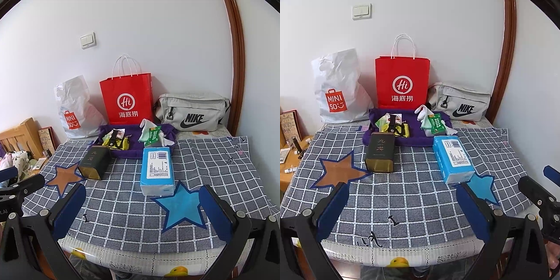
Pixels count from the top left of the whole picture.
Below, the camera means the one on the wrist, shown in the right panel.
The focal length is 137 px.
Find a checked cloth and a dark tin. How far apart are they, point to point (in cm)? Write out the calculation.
Checked cloth: at (405, 191), depth ≈ 36.0 cm
Dark tin: at (380, 152), depth ≈ 37.9 cm
Difference in the image plane ≈ 12.7 cm
Depth difference = 37.9 − 36.0 = 1.9 cm
Straight-line distance = √(difference in the image plane² + depth difference²) = √(12.7² + 1.9²) = 12.8 cm
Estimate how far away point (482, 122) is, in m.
0.676
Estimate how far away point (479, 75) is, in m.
0.632
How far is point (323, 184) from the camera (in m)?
0.349
